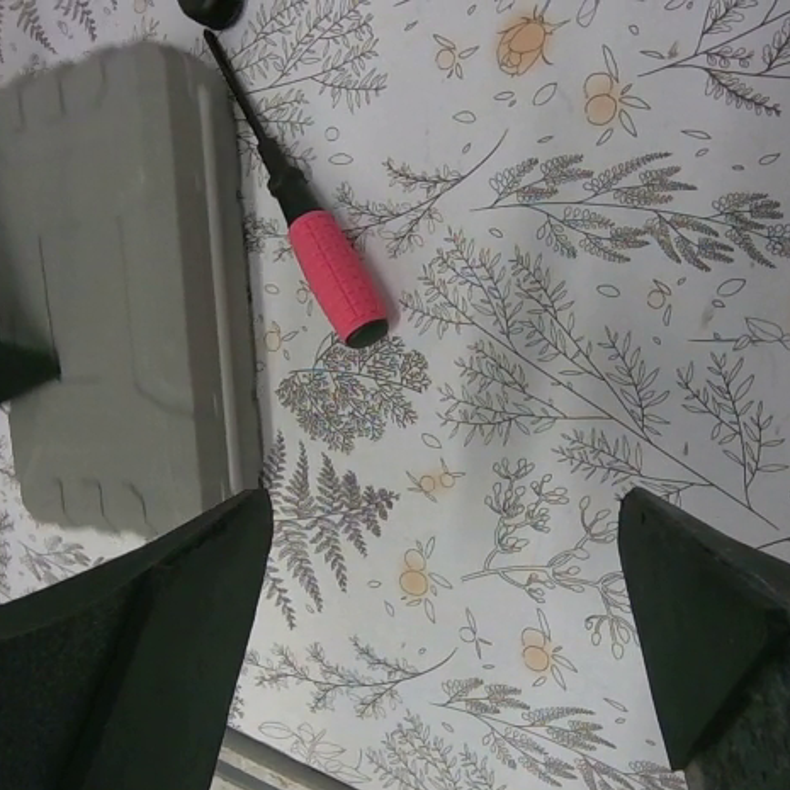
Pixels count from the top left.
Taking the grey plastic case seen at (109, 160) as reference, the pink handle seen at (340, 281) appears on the right side in the photo.
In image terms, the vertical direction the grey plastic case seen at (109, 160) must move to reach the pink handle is down.
